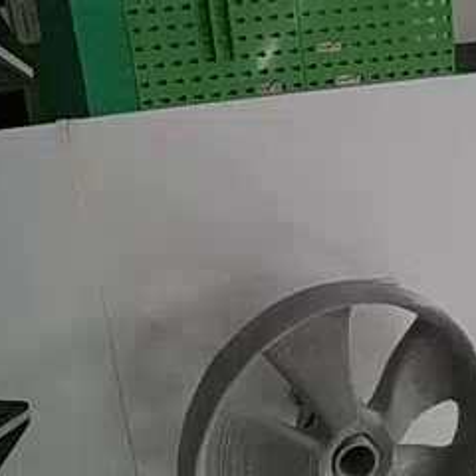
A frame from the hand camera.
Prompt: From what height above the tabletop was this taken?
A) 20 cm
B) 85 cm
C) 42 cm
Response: C

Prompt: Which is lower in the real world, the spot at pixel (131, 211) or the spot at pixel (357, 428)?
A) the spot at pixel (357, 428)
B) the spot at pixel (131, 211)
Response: B

